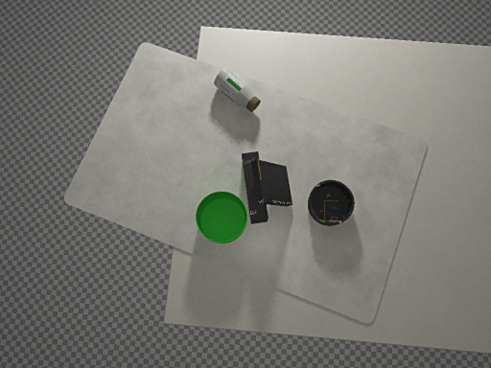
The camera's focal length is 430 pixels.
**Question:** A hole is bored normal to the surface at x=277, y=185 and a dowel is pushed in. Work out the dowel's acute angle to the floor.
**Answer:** 39°

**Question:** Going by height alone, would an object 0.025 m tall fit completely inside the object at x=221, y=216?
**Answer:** Yes

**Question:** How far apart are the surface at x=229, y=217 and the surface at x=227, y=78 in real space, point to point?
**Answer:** 0.278 m

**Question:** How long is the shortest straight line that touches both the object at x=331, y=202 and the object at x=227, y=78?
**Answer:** 0.200 m

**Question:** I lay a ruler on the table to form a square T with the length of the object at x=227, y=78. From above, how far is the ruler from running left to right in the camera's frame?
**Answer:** 44°

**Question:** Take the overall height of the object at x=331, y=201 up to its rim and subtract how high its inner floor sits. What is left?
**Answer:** 0.029 m

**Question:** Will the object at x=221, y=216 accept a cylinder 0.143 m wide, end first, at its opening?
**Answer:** No

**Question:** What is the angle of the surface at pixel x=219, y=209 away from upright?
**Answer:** 90°

